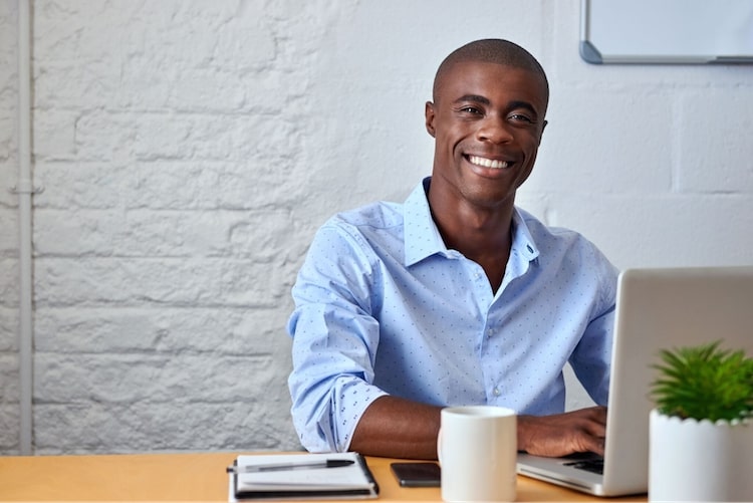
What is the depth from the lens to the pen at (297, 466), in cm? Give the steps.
Edge pixels: (226, 470), (354, 462)
Real size parallel to the image plane ≈ 12.9 cm
Size in the image = √((354 - 226)² + (470 - 462)²) = 128 px
Focal length ≈ 1470 px
Distance = focal length · real size / size in the image = 1470 · 12.9 / 128 = 148.1 cm
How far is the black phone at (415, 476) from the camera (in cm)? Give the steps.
Edge pixels: (392, 471), (440, 471)
Real size parallel to the image plane ≈ 4.9 cm
Size in the image = 440 - 392 = 48 px
Distance = focal length · real size / size in the image = 1470 · 4.9 / 48 = 150.1 cm
